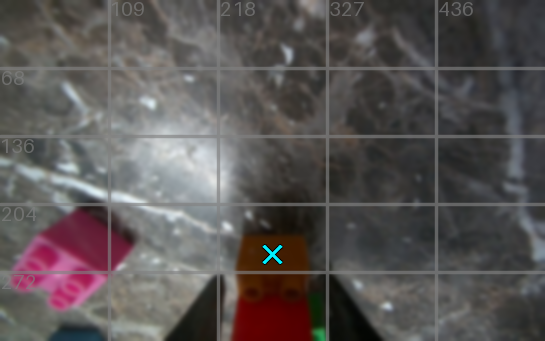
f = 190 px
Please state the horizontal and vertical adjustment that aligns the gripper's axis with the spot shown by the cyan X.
0.1 cm to the right, 2.0 cm up

